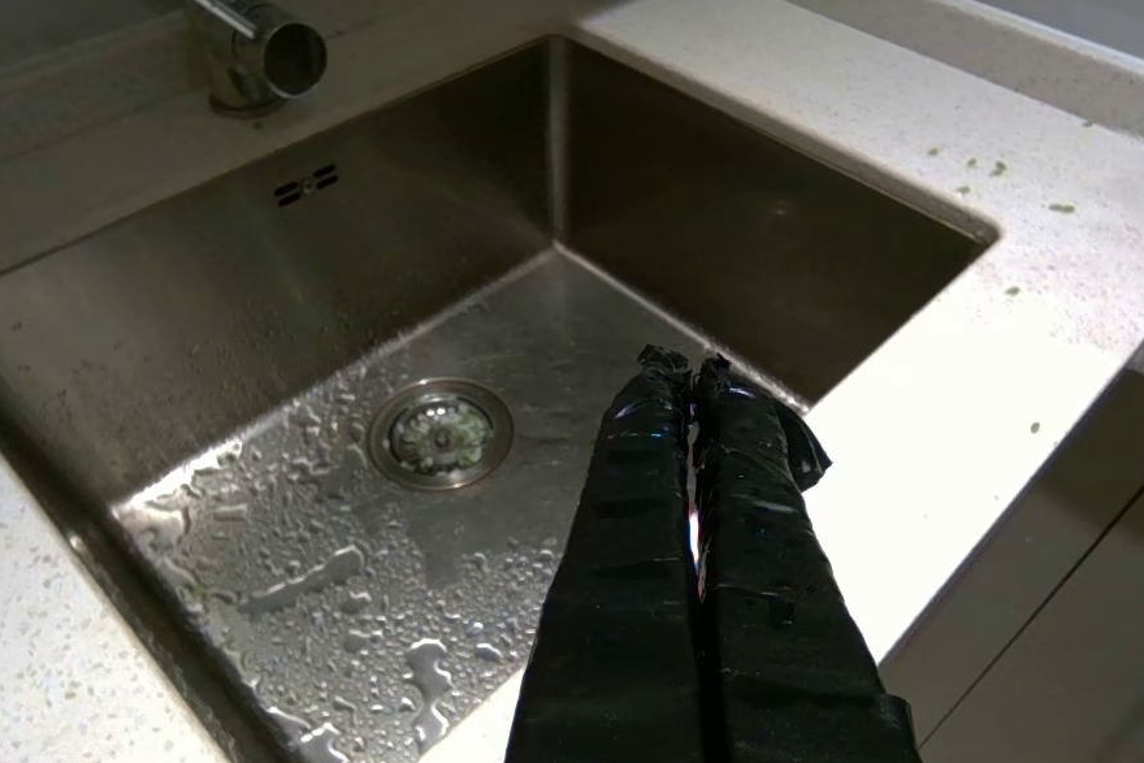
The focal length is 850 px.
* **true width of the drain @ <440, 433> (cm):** 11.3
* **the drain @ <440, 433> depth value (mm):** 676
